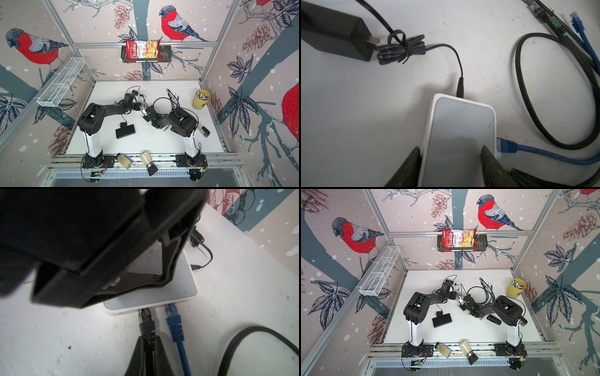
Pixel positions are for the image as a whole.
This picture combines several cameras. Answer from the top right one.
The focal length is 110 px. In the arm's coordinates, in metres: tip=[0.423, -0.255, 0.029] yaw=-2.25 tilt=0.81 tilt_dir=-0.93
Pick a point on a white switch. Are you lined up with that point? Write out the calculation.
White switch: at (462, 122)
Spot straight below the gripper: (448, 152)
Offset right in the image ≈ 0.012 m
Offset up in the image ≈ 0.024 m
Image right, in the arm's axes = (cos(yaw), sin(yaw)) = (cos(-2.25), sin(-2.25)) = (-0.628, -0.778)
Image up, in the arm's axes = (-sin(yaw), cos(yaw)) = (0.778, -0.628)
Move = offset right * image right + offset up * image up = 0.012 * (-0.628, -0.778) + 0.024 * (0.778, -0.628) = (0.011, -0.024) m
New position = tip + move = (0.423, -0.255) + (0.011, -0.024) = (0.434, -0.279) m
Length of the move = sqrt(0.011^2 + (-0.024)^2) = 0.026 m
Lined up (within 0.02 m)? 0.026 >= 0.02, so no
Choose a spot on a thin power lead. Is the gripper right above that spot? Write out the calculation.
Thin power lead: at (460, 88)
Spot straight below the gripper: (448, 152)
Offset right in the image ≈ 0.013 m
Offset up in the image ≈ 0.058 m
Image right, in the arm's axes = (cos(yaw), sin(yaw)) = (cos(-2.25), sin(-2.25)) = (-0.628, -0.778)
Image up, in the arm's axes = (-sin(yaw), cos(yaw)) = (0.778, -0.628)
Move = offset right * image right + offset up * image up = 0.013 * (-0.628, -0.778) + 0.058 * (0.778, -0.628) = (0.037, -0.047) m
New position = tip + move = (0.423, -0.255) + (0.037, -0.047) = (0.460, -0.302) m
Length of the move = sqrt(0.037^2 + (-0.047)^2) = 0.060 m
Lined up (within 0.02 m)? 0.060 >= 0.02, so no
